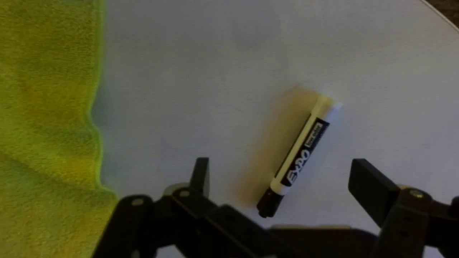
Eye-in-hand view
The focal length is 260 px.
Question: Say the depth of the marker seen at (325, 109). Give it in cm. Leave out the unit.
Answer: 21.5

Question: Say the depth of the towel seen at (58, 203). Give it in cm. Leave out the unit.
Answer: 25.0

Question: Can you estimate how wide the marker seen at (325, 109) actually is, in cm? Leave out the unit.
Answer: 1.7

